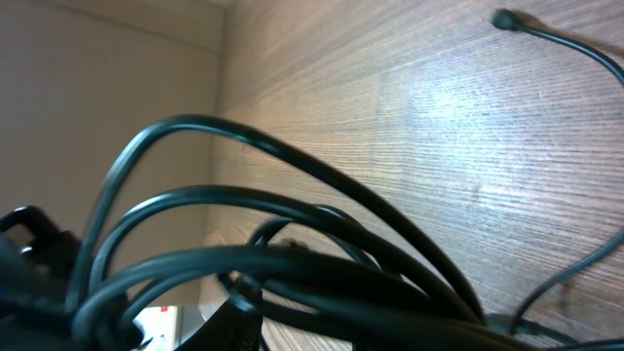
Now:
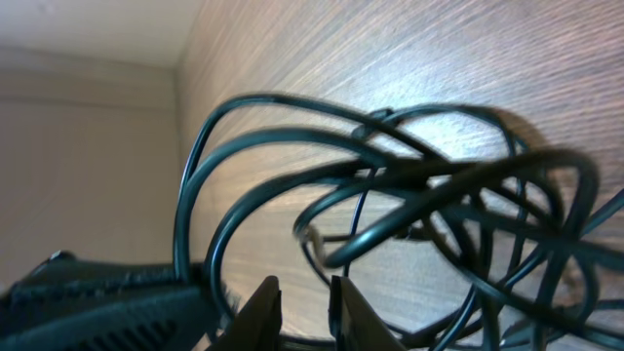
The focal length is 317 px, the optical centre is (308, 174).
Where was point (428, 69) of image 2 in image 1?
[511, 71]
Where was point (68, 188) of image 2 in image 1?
[108, 109]
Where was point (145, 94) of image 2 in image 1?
[194, 30]
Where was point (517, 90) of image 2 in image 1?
[608, 113]
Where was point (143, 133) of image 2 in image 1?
[185, 69]
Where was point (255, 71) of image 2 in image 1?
[316, 31]
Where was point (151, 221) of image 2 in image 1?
[179, 157]
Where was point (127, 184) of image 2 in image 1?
[162, 117]
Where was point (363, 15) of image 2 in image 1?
out of view
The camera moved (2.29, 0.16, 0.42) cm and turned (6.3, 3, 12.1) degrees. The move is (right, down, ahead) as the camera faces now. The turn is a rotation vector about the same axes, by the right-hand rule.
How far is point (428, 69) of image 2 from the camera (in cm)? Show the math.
Match in image 1: (511, 71)
Lens distortion: small
With the camera's turn undone = (511, 71) rotated by (-6.3, -3, -12.1) degrees = (461, 75)
Disparity in x = 461 - 428 = 33 px
Pixels from centre = 461 - 308 = 153 px
Depth = (focal length · move right - pixels from centre · move ahead) / disparity = (317 · 2.29 - 153 · 0.42) / 33 = (725.93 - 64.26) / 33 = 661.67 / 33 = 20.1 cm
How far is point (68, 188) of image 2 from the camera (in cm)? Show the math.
Match in image 1: (108, 109)
Lens distortion: small
With the camera's turn undone = (108, 109) rotated by (-6.3, -3, -12.1) degrees = (80, 189)
Disparity in x = 80 - 68 = 12 px
Pixels from centre = 80 - 308 = -228 px
Depth = (focal length · move right - pixels from centre · move ahead) / disparity = (317 · 2.29 - (-228) · 0.42) / 12 = (725.93 - (-95.76)) / 12 = 821.69 / 12 = 68.5 cm
